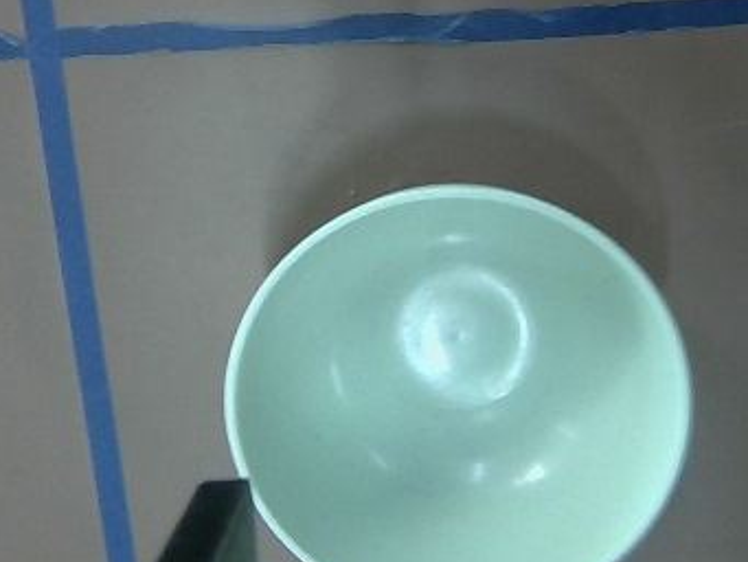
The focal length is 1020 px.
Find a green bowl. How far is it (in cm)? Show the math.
Pixel: (457, 376)
Edges: (301, 243), (617, 559)
Span in the image = √((617 − 301)² + (559 − 243)²) = 447 px
Actual span ≈ 13.6 cm
Distance from the camera = focal length × actual span / span in the image = 1020 × 13.6 / 447 = 31.0 cm
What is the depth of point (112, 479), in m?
0.35
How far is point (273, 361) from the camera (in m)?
0.31
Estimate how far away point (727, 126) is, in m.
0.34
